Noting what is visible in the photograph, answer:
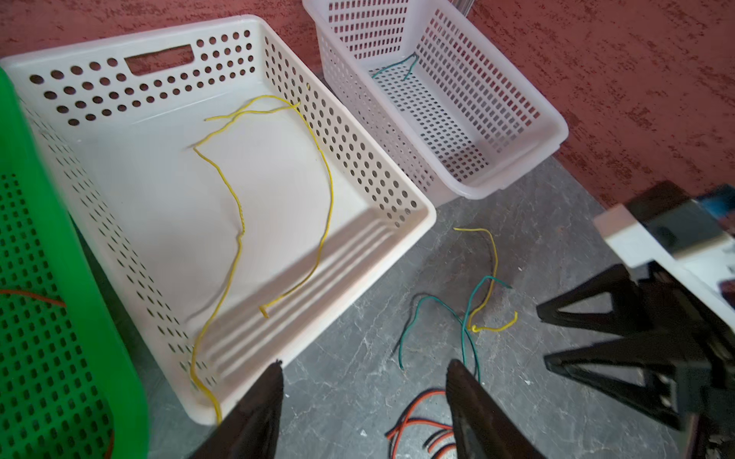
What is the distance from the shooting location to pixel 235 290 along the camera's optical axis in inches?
10.37

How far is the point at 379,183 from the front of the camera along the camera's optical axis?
313 mm

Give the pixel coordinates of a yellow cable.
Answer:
(240, 242)

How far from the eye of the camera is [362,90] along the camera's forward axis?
32.9 centimetres

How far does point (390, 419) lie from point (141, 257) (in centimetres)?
28.5

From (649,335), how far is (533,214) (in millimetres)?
289

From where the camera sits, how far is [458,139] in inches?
17.87

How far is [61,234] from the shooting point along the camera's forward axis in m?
0.163

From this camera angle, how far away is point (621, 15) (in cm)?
42.6

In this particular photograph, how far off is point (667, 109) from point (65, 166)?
80.2 cm

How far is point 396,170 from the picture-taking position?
0.285m

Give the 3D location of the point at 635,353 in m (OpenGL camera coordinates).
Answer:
(0.181, -0.079, -0.172)

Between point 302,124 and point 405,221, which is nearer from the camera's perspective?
point 405,221

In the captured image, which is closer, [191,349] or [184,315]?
[191,349]

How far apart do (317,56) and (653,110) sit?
58.7 cm

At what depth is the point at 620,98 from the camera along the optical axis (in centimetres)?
46.8

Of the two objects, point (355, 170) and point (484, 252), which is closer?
point (355, 170)

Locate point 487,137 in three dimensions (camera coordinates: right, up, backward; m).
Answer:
(0.215, 0.149, -0.454)
